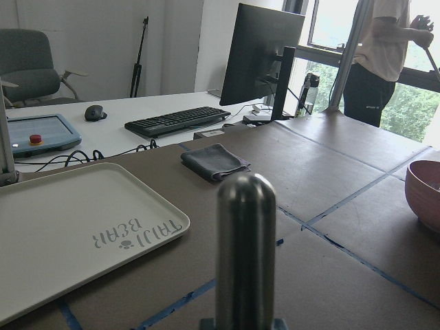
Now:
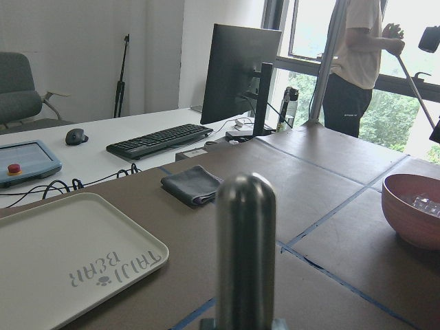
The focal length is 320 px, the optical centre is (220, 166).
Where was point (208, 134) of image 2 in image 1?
[225, 117]
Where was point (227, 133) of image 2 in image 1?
[244, 117]
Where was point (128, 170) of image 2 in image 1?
[148, 146]
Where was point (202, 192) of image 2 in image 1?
[222, 169]
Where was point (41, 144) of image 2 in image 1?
[61, 117]
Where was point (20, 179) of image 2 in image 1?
[42, 149]
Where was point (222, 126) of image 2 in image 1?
[239, 110]
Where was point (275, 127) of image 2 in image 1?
[293, 114]
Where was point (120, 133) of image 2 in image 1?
[138, 112]
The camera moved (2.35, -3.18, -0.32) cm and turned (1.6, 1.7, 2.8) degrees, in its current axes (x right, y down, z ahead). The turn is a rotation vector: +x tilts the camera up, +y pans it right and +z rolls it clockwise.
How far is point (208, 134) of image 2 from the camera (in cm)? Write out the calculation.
Match in image 1: (225, 117)
Lens distortion: small
Without the rotation = (225, 117) rotated by (-1.6, -1.7, -2.8) degrees = (213, 126)
Disparity in y = 126 - 134 = -8 px, too small to triangulate
Depth by eye: about 139.0 cm
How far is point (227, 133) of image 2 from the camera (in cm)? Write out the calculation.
Match in image 1: (244, 117)
Lens distortion: small
Without the rotation = (244, 117) rotated by (-1.6, -1.7, -2.8) degrees = (232, 125)
Disparity in y = 125 - 133 = -8 px, too small to triangulate
Depth by eye: about 138.8 cm
